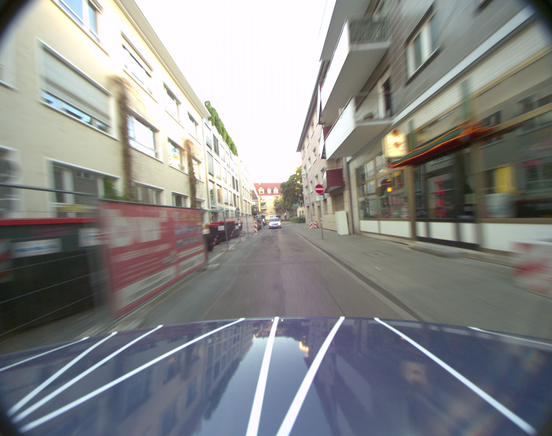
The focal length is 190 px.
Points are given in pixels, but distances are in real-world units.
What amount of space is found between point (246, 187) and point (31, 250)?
1883 inches

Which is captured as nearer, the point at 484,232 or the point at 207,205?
the point at 484,232

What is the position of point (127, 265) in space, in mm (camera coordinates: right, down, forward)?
(-2432, 740, 3151)

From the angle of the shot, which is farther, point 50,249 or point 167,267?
point 167,267

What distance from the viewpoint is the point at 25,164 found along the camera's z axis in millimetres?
5712

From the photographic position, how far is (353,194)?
11196mm

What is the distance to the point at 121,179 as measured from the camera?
9242 millimetres

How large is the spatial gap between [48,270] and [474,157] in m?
8.20

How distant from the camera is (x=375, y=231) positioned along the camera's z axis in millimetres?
9016

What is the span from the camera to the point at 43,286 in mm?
2985

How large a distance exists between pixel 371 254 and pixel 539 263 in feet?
13.6

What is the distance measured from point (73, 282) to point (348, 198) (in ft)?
37.7

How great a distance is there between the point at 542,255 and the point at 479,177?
2161 millimetres

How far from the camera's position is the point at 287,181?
4422 cm

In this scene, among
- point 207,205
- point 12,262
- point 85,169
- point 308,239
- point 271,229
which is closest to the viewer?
point 12,262

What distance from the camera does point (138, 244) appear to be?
345 cm

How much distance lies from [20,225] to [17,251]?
469cm

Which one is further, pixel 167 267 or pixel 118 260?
pixel 167 267

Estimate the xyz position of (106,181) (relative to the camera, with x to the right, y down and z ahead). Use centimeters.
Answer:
(-761, -175, 864)

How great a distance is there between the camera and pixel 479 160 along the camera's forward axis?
13.9ft

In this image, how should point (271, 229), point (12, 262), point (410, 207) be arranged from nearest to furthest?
point (12, 262) → point (410, 207) → point (271, 229)

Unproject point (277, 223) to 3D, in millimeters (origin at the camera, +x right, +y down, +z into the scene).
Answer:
(23, 438, 27924)

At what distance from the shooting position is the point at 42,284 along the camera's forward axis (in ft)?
9.68
